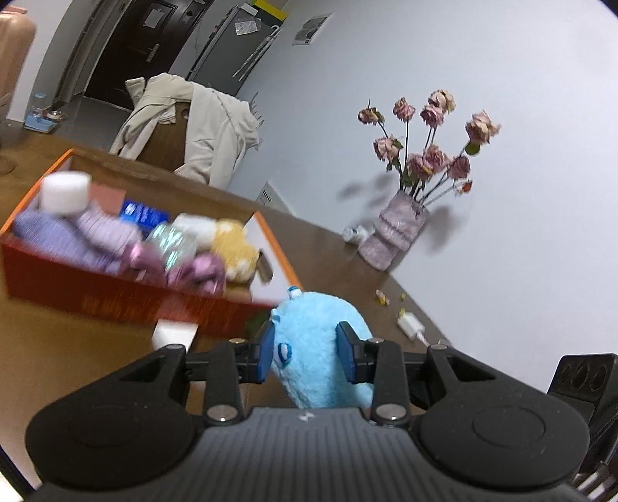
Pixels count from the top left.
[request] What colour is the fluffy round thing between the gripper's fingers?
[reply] Light blue
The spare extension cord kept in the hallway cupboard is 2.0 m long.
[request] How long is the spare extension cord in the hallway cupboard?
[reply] 2.0 m
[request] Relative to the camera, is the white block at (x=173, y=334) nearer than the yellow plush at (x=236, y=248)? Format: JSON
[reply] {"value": true}
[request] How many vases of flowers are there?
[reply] There is one vase of flowers.
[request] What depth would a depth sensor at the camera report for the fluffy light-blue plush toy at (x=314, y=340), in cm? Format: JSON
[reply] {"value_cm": 14.7}
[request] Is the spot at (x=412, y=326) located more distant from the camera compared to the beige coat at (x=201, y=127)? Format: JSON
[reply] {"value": false}
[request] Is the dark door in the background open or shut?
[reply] The dark door is shut.
